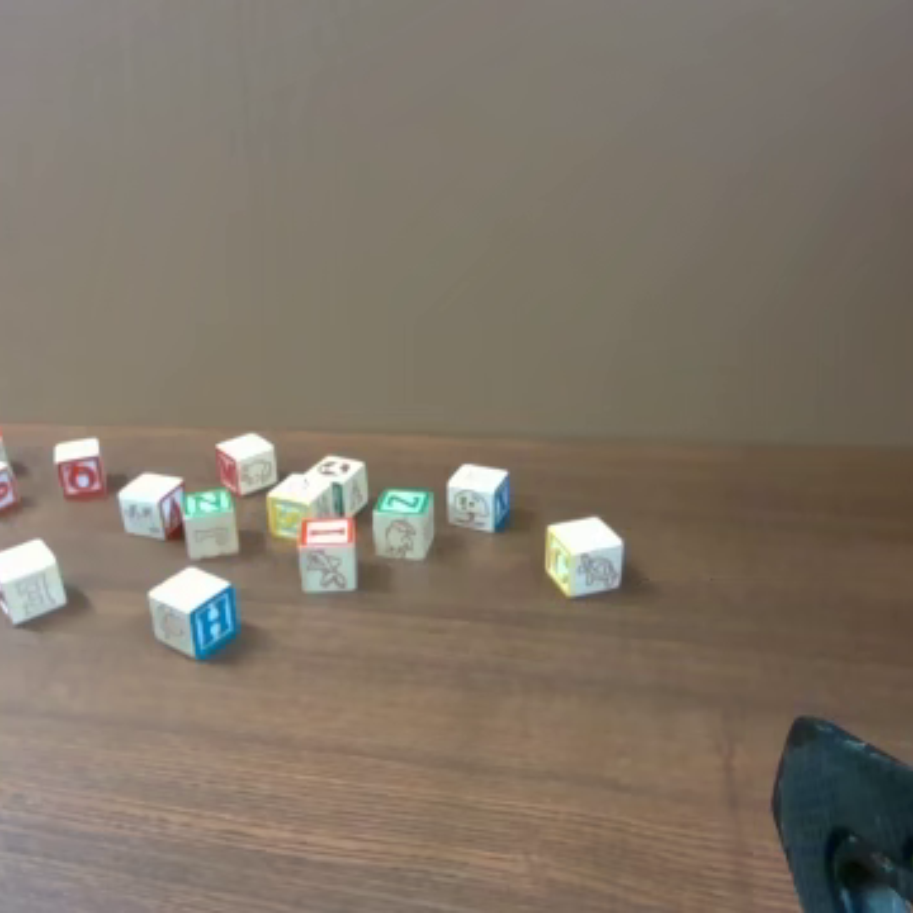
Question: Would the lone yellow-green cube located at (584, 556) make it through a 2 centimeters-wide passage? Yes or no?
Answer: No.

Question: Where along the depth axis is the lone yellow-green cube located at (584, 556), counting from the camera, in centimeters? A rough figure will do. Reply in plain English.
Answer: Close to 43 centimeters.

